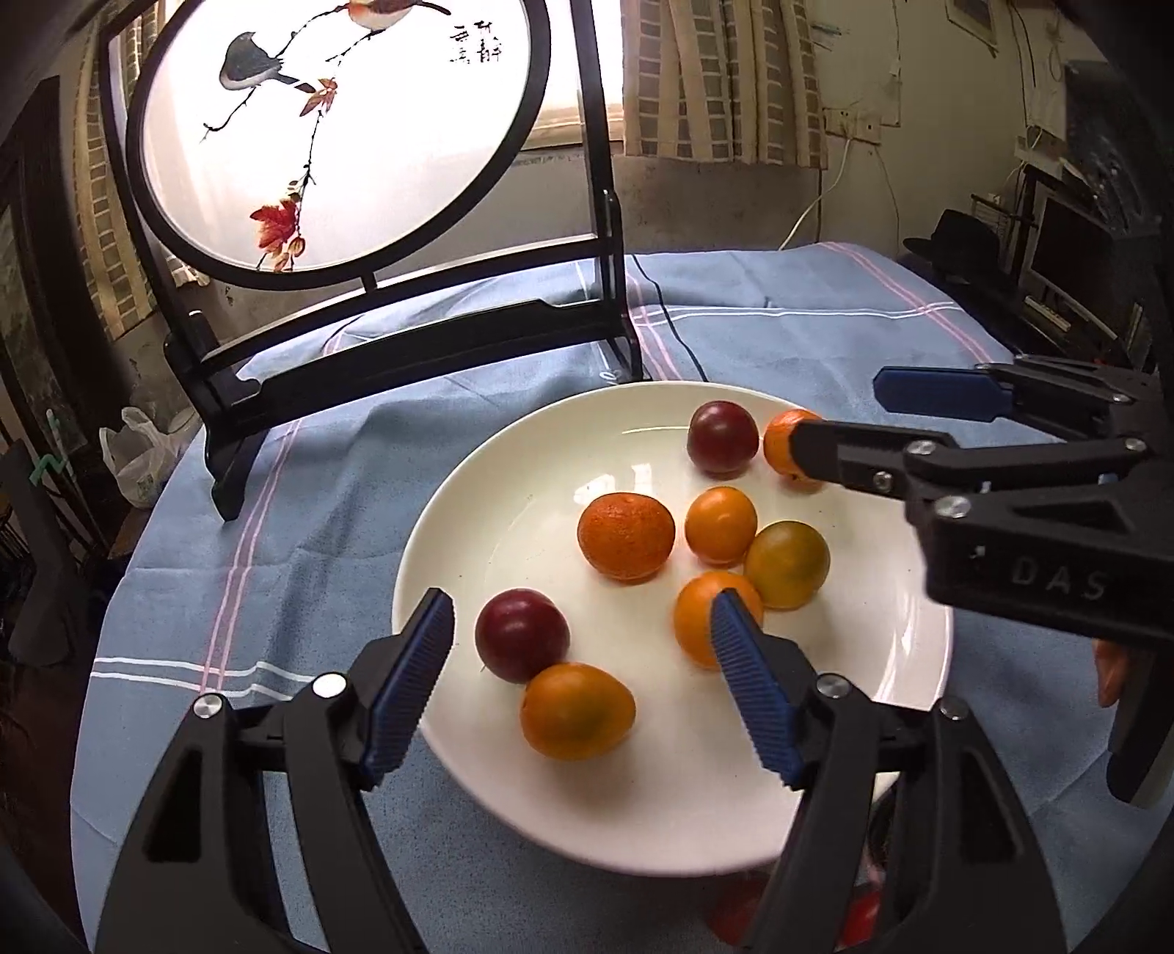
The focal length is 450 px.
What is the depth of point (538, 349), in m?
0.329
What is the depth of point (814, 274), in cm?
45.8
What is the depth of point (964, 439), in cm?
25.3
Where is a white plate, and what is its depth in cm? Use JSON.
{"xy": [682, 800], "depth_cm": 13.6}
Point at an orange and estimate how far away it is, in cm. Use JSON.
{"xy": [723, 518], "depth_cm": 19.2}
